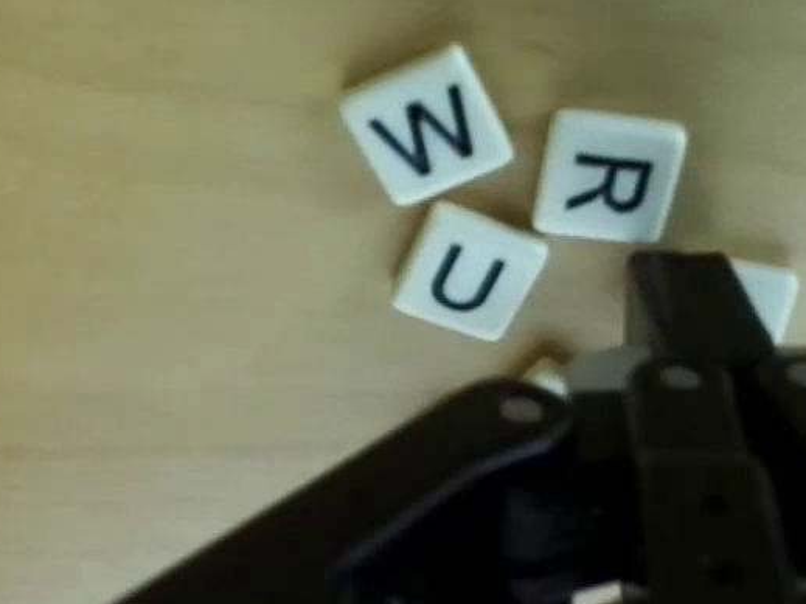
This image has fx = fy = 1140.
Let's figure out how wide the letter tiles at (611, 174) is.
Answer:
1.9 cm
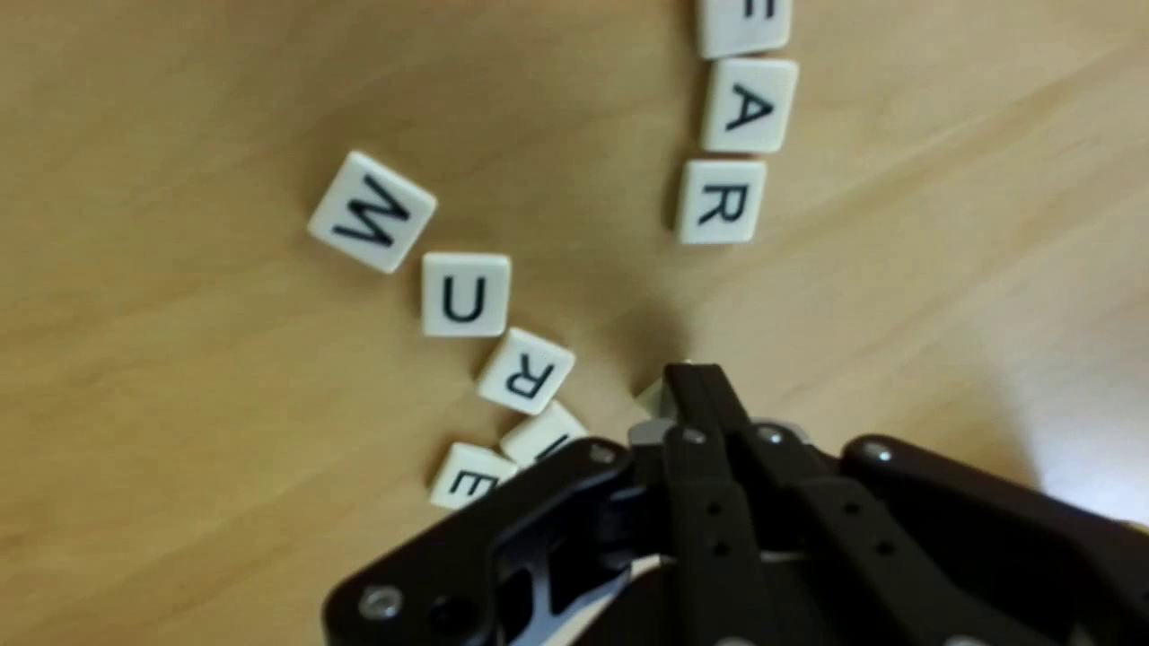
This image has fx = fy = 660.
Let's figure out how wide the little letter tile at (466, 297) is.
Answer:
1.8 cm
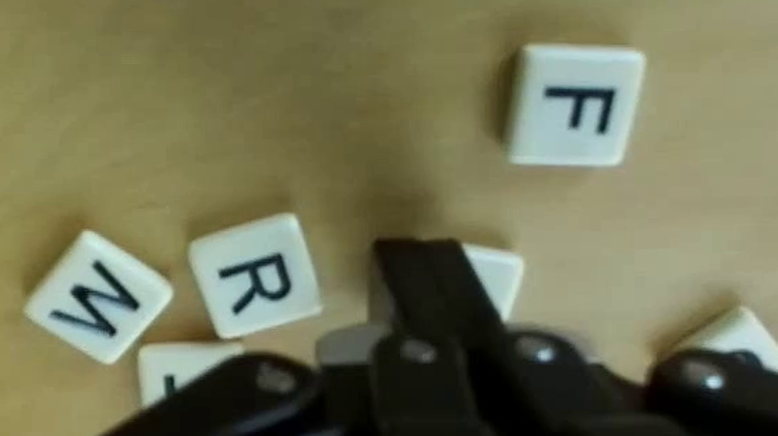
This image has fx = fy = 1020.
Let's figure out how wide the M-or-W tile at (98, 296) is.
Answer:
1.9 cm
